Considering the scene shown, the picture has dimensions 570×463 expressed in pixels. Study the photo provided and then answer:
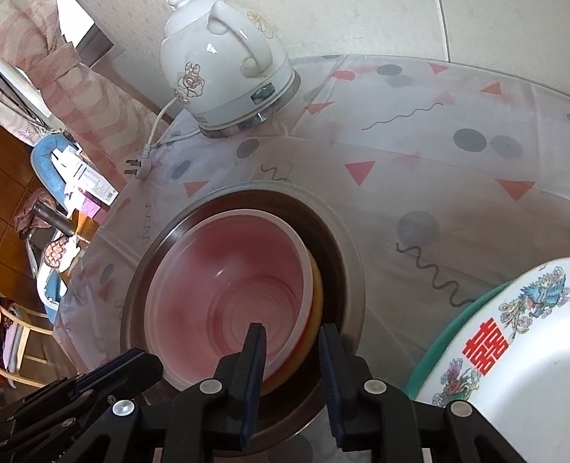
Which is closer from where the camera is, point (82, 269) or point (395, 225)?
point (395, 225)

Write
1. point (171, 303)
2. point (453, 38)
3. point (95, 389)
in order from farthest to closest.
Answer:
point (453, 38)
point (171, 303)
point (95, 389)

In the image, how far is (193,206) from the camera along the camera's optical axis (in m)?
0.211

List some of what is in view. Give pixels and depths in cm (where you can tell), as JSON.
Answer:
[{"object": "white patterned plate", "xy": [555, 373]}, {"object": "teal plate", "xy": [447, 330], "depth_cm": 13.8}]

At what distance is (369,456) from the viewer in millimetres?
125

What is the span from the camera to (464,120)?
216 millimetres

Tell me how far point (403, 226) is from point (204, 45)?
0.265 m

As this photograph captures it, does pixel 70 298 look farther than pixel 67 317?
Yes

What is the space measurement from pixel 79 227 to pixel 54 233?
1243mm

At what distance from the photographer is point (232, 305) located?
0.194 meters

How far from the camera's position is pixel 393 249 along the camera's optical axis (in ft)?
0.618

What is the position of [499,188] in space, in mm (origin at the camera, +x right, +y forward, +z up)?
(161, 173, 37)

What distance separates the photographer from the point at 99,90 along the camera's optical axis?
0.429 m

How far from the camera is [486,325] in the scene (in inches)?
3.87

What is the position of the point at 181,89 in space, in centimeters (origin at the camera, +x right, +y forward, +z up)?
(-12.2, 29.6, 16.9)

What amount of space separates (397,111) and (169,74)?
0.259 m

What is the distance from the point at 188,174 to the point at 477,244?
1.030 feet

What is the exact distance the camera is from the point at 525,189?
16.2 centimetres
